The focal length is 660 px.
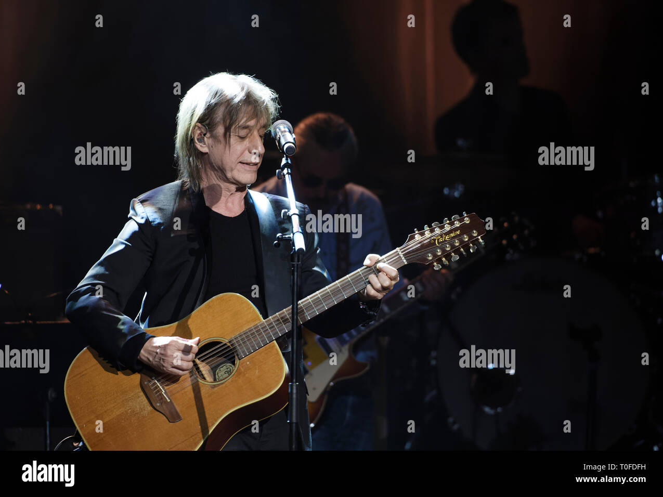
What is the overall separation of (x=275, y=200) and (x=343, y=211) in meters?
1.28

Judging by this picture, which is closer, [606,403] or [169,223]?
[169,223]

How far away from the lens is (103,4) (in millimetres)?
3997

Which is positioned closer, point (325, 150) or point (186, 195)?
point (186, 195)

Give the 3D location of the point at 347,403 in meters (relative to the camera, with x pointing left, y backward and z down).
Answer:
(-0.10, -4.11, 0.96)

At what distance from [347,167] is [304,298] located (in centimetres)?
170

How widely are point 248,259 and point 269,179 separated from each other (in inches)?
61.8

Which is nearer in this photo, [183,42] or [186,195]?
[186,195]

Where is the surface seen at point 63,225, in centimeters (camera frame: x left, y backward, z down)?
(156, -384, -13)

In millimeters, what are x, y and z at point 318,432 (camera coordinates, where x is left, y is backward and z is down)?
(79, -4024, 1121)

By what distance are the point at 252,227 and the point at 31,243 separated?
1759mm

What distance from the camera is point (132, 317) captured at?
11.7 feet

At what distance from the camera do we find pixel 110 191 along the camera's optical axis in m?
3.98

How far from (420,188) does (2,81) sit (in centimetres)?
266

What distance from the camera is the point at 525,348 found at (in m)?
4.25

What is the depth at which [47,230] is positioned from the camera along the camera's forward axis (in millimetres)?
3783

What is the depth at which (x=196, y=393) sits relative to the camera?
2547 millimetres

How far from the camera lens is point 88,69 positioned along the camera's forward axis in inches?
157

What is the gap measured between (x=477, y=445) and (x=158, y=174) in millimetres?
2613

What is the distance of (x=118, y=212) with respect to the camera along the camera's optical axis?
156 inches
